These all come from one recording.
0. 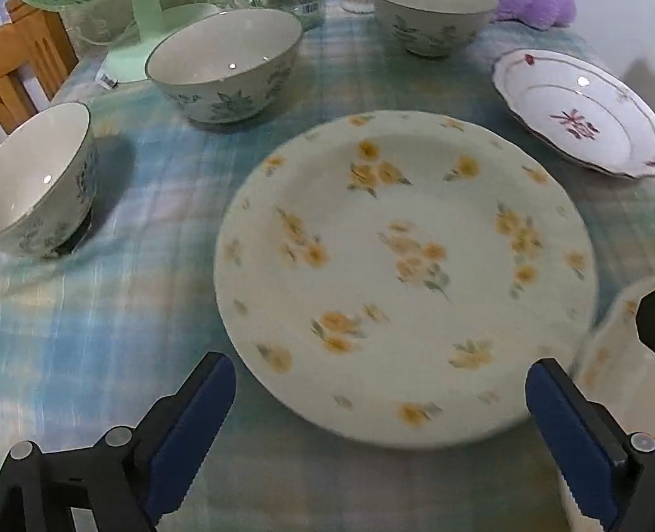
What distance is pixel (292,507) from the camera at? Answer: 161 millimetres.
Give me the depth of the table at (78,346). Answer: 209 millimetres.
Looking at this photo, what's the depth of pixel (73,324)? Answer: 217 millimetres.
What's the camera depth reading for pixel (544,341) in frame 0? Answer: 158 millimetres.
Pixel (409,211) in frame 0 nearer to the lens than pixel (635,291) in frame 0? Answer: No.
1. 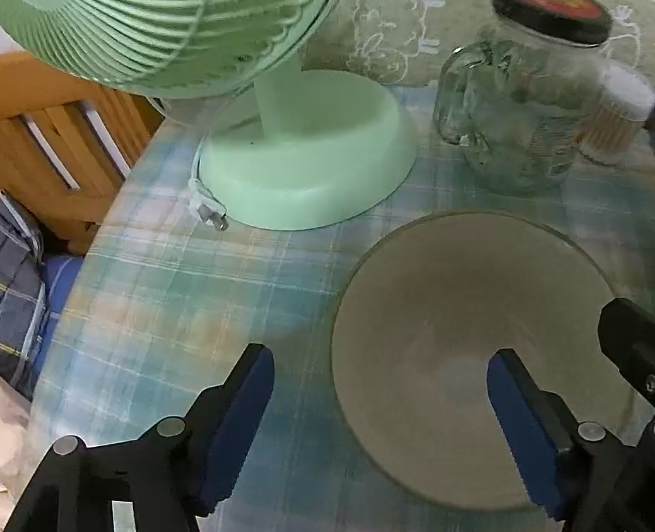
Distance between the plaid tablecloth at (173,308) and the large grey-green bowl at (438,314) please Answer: 163 millimetres.
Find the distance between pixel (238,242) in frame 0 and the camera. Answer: 201 millimetres.
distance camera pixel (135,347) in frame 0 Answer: 207 millimetres.
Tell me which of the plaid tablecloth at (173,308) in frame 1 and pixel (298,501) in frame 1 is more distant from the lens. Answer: The plaid tablecloth at (173,308) in frame 1.
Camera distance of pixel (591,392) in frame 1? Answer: 126 millimetres.
